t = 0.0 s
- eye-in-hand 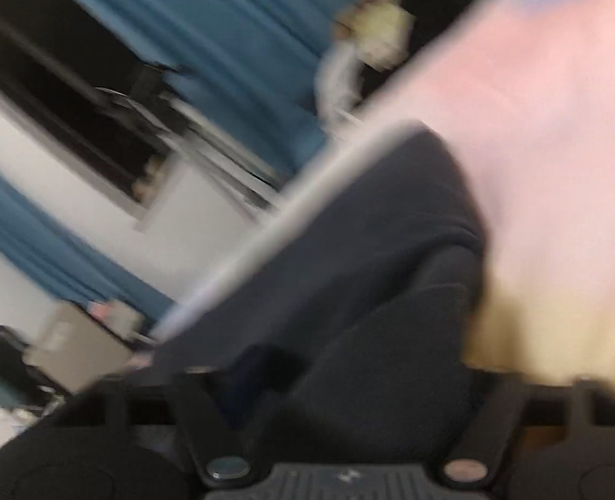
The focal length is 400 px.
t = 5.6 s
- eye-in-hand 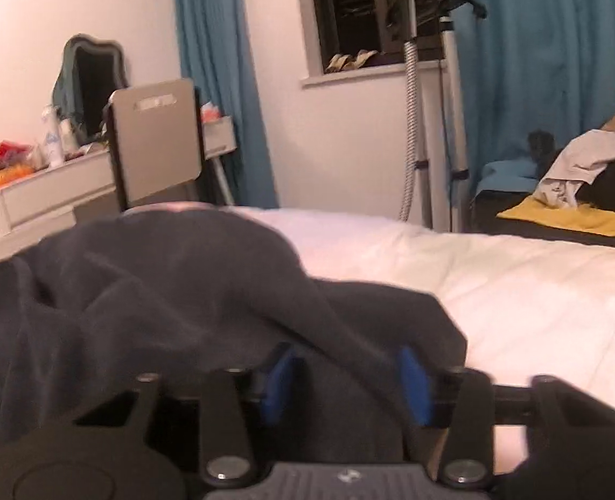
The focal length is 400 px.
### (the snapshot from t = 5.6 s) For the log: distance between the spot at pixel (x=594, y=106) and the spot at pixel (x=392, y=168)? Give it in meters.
0.79

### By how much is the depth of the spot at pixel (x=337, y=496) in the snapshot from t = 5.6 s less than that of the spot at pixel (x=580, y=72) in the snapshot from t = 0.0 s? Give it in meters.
0.13

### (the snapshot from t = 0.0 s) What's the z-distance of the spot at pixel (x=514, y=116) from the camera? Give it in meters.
0.22

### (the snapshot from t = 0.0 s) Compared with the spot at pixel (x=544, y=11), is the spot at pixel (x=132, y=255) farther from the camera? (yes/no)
yes

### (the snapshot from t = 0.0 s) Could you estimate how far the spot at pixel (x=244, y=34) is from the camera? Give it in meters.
1.24

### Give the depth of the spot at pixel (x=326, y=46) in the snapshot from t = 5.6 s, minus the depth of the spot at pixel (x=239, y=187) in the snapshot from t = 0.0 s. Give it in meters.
0.30

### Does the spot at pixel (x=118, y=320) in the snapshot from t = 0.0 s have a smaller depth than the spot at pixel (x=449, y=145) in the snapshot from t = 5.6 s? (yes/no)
no

